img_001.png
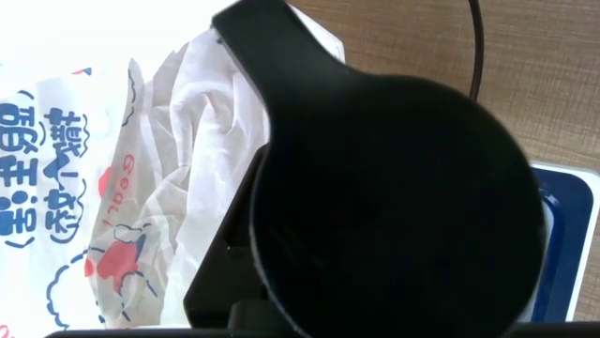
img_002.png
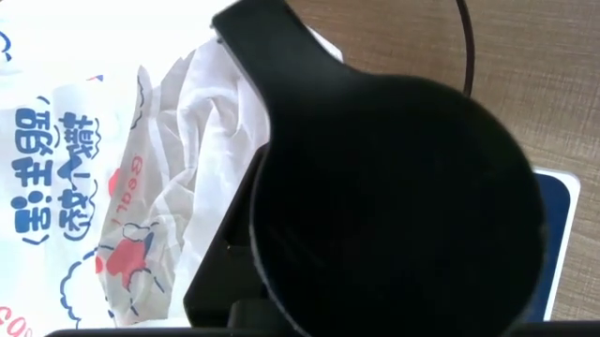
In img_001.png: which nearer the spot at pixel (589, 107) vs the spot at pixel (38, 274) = spot at pixel (589, 107)
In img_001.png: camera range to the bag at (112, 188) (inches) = 11.0
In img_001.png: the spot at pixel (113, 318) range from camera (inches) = 10.2
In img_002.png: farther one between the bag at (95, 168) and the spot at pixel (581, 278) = bag at (95, 168)
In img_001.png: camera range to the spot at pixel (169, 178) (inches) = 10.2
